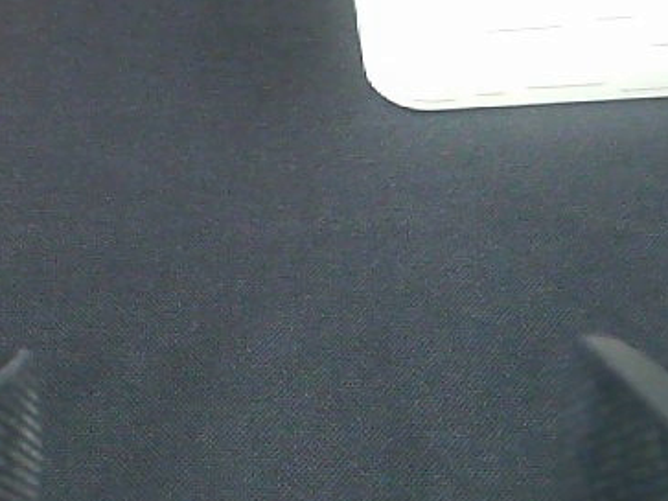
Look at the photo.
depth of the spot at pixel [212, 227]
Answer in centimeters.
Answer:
About 41.3 centimetres.
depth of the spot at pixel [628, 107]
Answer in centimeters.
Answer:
About 45.4 centimetres.
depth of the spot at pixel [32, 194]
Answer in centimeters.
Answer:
About 42.3 centimetres.
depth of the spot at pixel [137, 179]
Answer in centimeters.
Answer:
About 42.7 centimetres.
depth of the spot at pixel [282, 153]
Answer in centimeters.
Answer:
About 43.8 centimetres.
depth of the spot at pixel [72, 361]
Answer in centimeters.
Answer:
About 37.6 centimetres.
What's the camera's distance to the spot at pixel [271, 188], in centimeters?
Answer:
About 42.5 centimetres.
